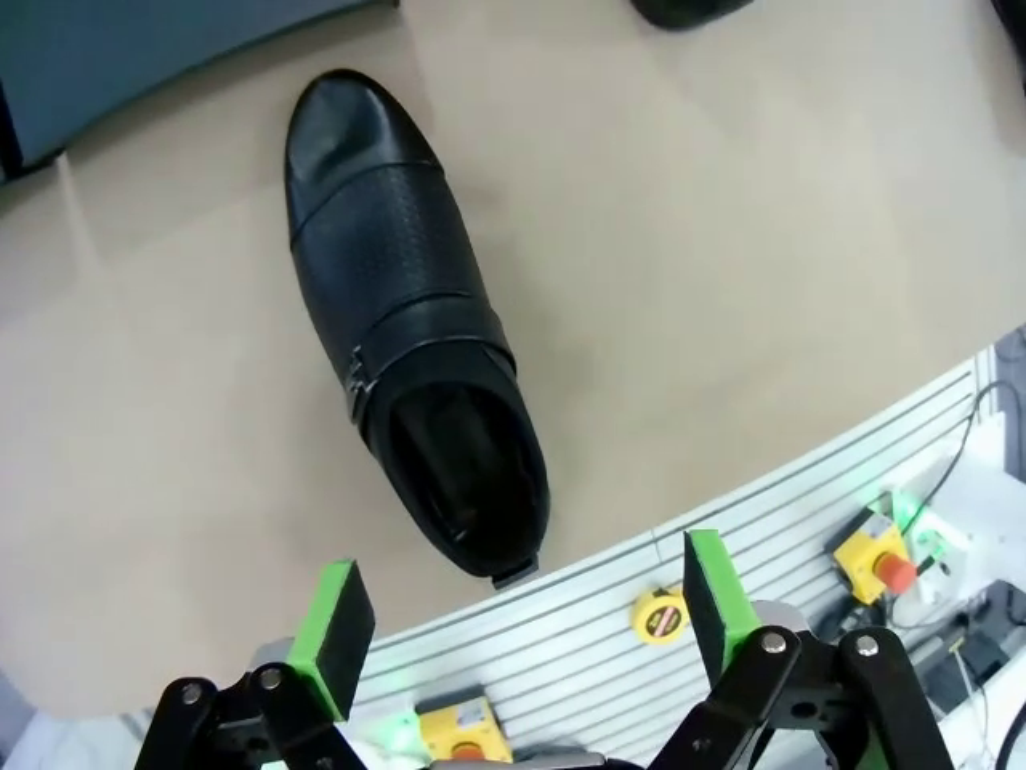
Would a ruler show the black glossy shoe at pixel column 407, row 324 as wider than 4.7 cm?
Yes

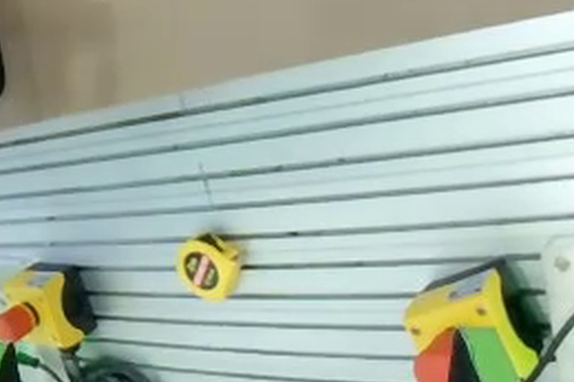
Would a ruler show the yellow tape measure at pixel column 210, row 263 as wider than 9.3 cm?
No

